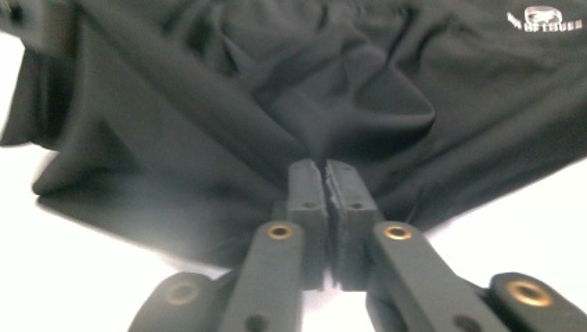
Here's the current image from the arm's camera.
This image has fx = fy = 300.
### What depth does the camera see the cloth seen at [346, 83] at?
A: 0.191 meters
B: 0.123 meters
A

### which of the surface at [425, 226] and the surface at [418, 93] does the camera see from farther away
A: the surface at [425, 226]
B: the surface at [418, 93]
B

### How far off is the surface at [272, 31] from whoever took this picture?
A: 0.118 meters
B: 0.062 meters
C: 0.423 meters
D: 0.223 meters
D

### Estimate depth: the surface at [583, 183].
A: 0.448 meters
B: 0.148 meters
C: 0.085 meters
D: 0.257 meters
B

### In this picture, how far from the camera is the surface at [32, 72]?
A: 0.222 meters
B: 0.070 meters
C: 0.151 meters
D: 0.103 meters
C

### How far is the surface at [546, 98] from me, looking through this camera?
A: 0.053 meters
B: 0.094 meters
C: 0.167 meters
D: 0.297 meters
C

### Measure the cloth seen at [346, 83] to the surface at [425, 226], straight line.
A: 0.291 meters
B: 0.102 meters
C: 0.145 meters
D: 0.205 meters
B

